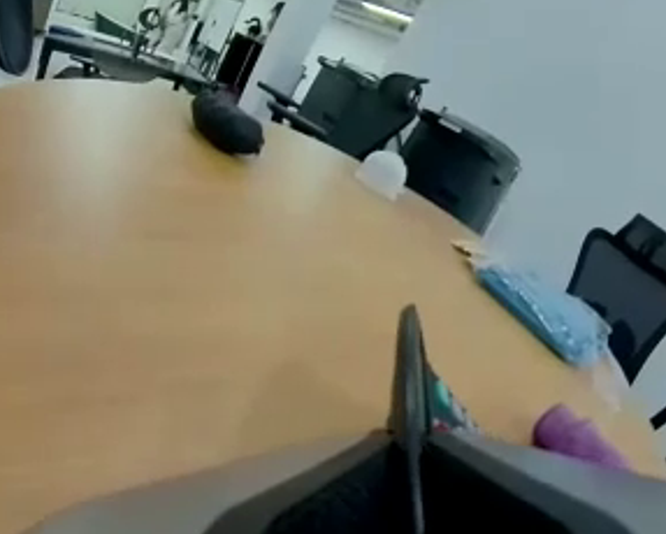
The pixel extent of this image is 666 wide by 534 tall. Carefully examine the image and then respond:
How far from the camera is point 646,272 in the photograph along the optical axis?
1.016 metres

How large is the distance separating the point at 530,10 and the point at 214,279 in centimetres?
276.4

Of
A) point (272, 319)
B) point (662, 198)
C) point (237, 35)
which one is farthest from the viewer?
point (237, 35)

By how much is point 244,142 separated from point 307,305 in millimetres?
290

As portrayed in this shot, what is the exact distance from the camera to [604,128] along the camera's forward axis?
1.603 meters

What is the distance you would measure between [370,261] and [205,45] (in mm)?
6367

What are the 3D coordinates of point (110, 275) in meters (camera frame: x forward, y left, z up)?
(0.205, 0.137, -0.005)

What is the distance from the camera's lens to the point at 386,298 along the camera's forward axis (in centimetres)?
33.2

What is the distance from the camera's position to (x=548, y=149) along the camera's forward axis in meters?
1.846

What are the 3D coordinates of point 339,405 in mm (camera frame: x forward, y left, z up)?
(196, -2, -80)

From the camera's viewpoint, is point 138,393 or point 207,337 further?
point 207,337

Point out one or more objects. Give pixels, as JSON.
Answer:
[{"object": "calculator", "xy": [446, 405]}, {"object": "cloth", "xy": [581, 435]}]

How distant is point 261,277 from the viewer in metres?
0.272

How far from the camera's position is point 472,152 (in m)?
1.492

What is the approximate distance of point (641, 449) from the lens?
0.899 feet

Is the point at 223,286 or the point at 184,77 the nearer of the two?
the point at 223,286

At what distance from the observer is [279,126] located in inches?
32.00

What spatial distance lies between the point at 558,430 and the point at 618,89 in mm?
2339
